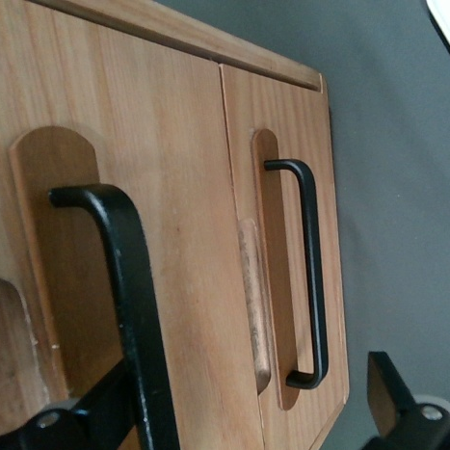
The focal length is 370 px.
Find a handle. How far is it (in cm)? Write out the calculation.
Location: (113, 211)
Edges: (86, 186), (179, 442)
Size in the image = sqrt((179 - 86)^2 + (442 - 186)^2) = 272 px
Real size ≈ 9.6 cm
Distance = focal length * real size / size in the image = 370 * 9.6 / 272 = 13.1 cm
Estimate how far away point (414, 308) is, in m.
0.360
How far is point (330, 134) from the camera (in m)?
0.363
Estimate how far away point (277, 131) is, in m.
0.277
